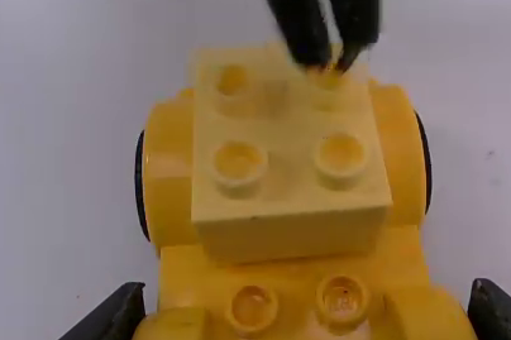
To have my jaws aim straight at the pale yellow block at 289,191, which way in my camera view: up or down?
Up.
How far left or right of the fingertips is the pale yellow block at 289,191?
Left by 0.4 centimetres.
